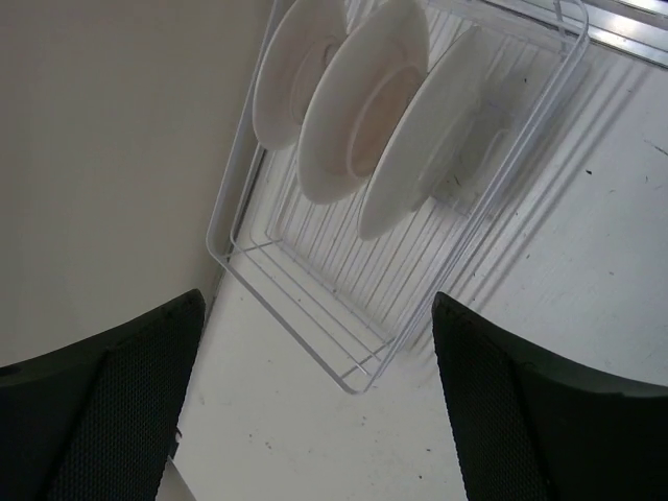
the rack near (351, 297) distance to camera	57.9 cm.
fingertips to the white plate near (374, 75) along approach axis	24.1 cm.
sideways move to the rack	2.9 cm right.
